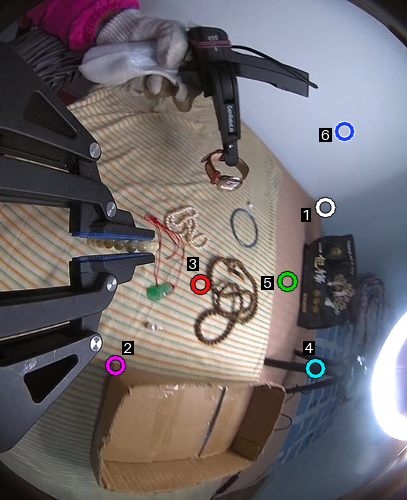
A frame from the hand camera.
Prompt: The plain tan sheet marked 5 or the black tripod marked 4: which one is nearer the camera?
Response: black tripod

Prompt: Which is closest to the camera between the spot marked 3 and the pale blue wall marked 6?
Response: spot marked 3

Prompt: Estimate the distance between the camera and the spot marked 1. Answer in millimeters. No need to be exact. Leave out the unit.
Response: 603

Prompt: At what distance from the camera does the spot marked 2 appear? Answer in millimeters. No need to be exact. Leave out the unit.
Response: 154

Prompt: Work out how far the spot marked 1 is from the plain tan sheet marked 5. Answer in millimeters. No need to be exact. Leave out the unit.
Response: 419

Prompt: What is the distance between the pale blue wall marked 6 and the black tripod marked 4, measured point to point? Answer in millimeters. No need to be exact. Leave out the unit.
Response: 583

